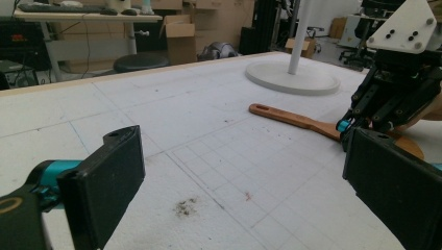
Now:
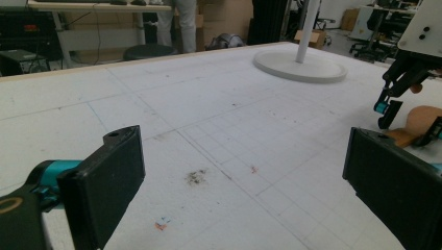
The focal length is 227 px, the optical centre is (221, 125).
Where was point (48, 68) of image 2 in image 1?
[35, 79]
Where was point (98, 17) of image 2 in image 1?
[88, 26]
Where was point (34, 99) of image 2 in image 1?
[11, 119]
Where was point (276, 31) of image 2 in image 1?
[267, 39]
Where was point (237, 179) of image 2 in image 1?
[230, 208]
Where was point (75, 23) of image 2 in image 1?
[64, 33]
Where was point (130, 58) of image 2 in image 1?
[120, 70]
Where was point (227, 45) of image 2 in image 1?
[219, 53]
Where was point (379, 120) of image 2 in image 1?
hidden
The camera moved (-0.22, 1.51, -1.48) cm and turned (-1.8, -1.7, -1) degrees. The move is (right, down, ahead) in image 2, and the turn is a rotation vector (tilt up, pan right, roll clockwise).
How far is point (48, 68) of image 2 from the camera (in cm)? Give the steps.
Match in image 1: (35, 79)
Lens distortion: small
With the camera's turn undone = (35, 79) rotated by (1.8, 1.7, 1) degrees = (46, 70)
Shift in x = 46 − 48 = -2 px, too small to triangulate
Depth by eye ≈ 144.9 cm
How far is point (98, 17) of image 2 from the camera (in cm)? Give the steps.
Match in image 1: (88, 26)
Lens distortion: small
With the camera's turn undone = (88, 26) rotated by (1.8, 1.7, 1) degrees = (97, 17)
Shift in x = 97 − 98 = -1 px, too small to triangulate
Depth by eye ≈ 196.9 cm
